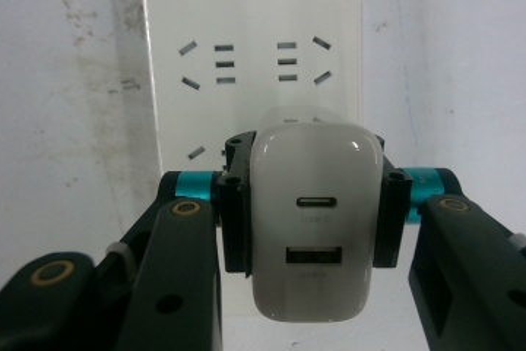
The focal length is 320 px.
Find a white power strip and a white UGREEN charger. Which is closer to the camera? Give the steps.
White power strip: at (252, 56), depth: about 12.8 cm
White UGREEN charger: at (316, 158), depth: about 8.2 cm
Depths: 8.2 < 12.8
Answer: white UGREEN charger
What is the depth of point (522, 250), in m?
0.07
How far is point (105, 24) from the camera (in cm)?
15.1
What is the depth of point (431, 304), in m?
0.07
